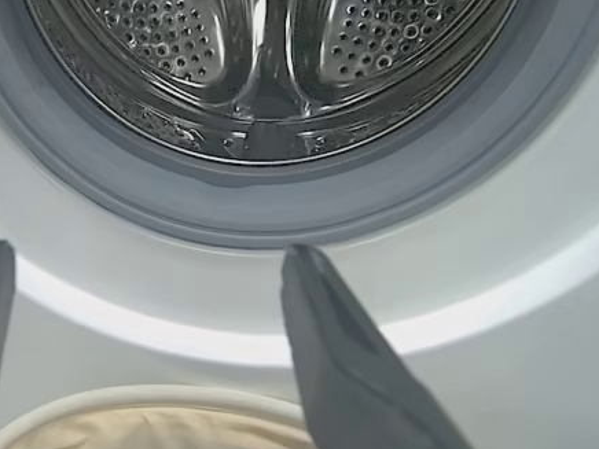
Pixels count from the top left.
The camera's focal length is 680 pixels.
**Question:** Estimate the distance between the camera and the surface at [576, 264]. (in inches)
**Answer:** 16.0

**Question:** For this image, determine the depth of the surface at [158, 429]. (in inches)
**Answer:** 18.3

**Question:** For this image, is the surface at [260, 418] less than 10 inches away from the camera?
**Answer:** Nope.

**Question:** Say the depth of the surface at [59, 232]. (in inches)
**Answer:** 16.8

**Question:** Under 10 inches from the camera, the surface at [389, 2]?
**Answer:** Nope.

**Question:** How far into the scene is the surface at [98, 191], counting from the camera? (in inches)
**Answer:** 16.0

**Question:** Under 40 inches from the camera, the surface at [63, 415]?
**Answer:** Yep.

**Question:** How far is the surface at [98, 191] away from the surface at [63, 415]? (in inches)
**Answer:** 6.0

